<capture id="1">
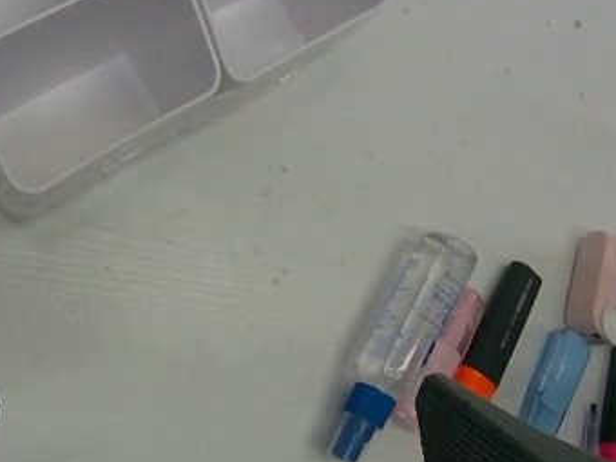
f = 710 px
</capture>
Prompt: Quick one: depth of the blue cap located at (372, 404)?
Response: Around 0.346 meters.

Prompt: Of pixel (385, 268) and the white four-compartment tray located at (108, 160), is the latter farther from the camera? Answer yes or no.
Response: No.

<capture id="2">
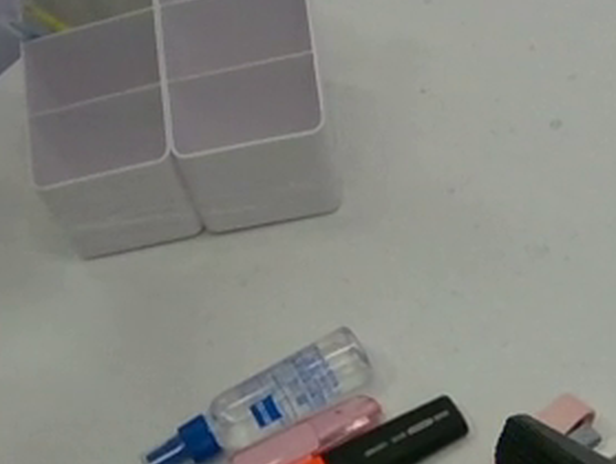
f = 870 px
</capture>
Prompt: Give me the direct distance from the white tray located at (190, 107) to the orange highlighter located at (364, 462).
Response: Around 0.249 meters.

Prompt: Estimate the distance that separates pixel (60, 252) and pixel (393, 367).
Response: Around 0.259 meters.

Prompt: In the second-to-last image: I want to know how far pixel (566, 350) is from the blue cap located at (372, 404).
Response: Around 0.139 meters.

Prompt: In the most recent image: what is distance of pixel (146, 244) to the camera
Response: Around 0.579 meters.

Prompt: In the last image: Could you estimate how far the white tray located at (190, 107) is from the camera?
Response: Around 0.546 meters.

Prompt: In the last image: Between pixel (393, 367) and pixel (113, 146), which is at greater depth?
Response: Pixel (113, 146).

